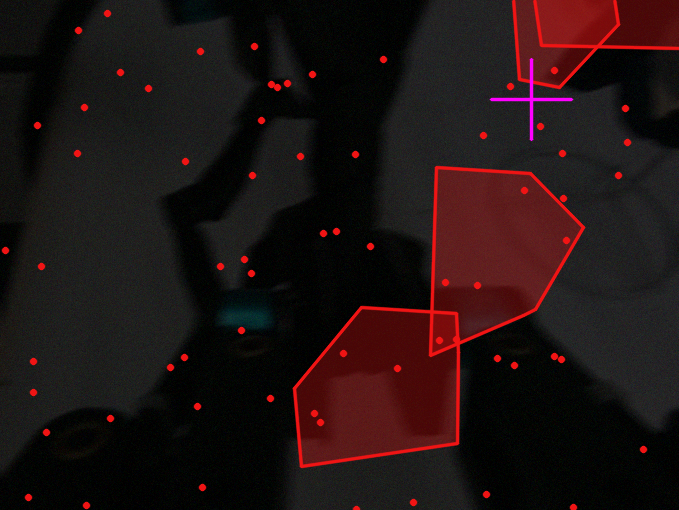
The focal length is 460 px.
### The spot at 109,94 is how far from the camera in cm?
roughly 35.4 cm

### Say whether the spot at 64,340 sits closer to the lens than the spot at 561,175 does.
yes

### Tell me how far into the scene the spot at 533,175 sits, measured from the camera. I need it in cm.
roughly 37.3 cm

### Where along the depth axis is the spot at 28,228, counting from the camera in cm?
roughly 27.7 cm

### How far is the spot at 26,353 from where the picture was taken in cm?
roughly 23.5 cm

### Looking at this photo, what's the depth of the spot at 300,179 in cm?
roughly 33.3 cm

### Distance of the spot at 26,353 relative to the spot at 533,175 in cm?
roughly 36.7 cm

